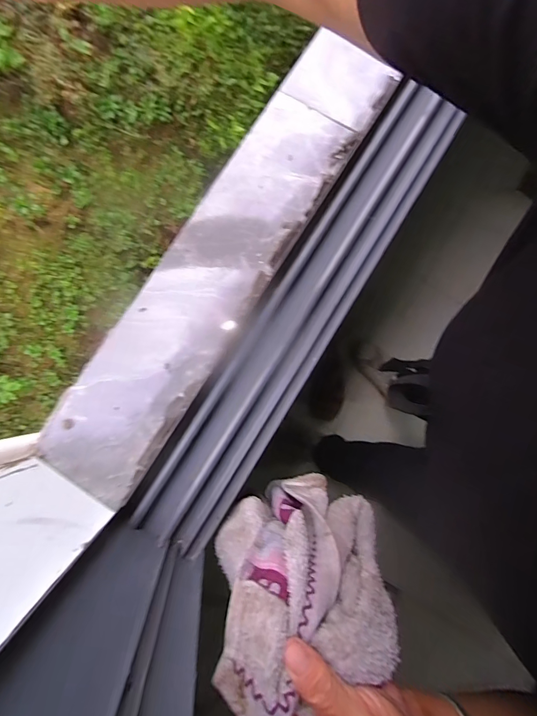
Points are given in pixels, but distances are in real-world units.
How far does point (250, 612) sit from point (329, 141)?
447 mm

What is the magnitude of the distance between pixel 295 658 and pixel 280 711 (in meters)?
0.024

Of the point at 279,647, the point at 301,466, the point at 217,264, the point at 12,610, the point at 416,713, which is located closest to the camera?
the point at 12,610

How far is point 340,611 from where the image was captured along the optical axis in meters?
0.264

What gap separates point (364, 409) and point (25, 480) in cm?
107.6

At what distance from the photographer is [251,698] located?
8.26 inches

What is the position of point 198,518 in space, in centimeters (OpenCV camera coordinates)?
(-7.0, 15.6, 37.2)

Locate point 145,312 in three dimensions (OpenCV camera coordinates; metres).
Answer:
(-0.128, -0.049, 0.383)

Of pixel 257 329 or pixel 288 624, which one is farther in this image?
pixel 257 329

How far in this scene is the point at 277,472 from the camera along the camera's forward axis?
113.3 centimetres

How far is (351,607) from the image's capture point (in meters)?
0.263

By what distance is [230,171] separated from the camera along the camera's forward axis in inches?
16.21

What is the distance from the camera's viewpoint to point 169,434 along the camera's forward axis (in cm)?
36.9

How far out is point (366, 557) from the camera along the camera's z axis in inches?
12.43

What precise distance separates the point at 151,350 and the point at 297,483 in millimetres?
207

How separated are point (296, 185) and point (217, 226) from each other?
0.323 ft

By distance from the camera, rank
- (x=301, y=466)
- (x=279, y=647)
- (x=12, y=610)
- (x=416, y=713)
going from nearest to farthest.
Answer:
(x=12, y=610) → (x=279, y=647) → (x=416, y=713) → (x=301, y=466)

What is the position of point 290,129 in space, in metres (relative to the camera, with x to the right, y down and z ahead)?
(0.023, -0.257, 0.423)

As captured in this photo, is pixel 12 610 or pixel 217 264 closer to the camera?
pixel 12 610

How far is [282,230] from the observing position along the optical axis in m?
0.408

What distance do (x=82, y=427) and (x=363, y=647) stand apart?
11.60 inches

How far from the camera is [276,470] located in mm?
1137

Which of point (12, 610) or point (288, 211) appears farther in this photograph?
point (288, 211)
